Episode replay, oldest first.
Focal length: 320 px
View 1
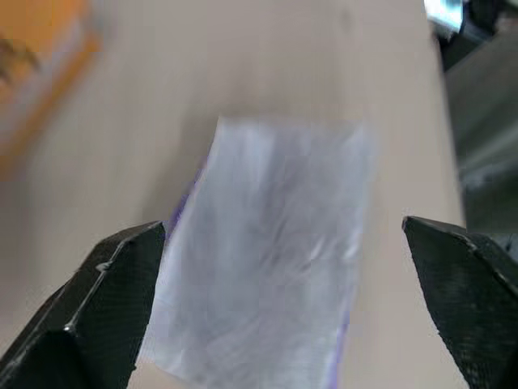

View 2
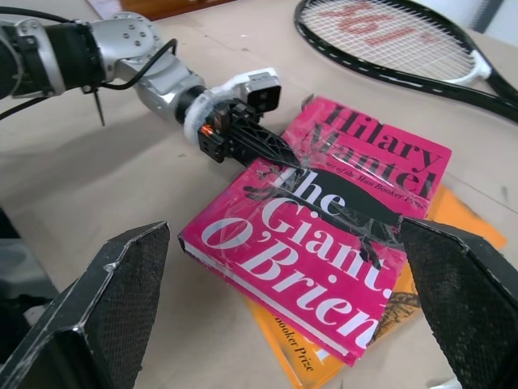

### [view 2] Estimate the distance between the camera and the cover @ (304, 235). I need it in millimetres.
I'd estimate 262 millimeters.

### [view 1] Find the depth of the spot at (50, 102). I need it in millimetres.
The camera is 174 millimeters from the spot at (50, 102).

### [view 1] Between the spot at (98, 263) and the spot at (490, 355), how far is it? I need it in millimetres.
That's roughly 84 millimeters.

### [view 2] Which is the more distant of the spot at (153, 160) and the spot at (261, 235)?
I think the spot at (153, 160).

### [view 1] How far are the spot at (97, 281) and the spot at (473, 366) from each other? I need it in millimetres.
Around 83 millimeters, point to point.

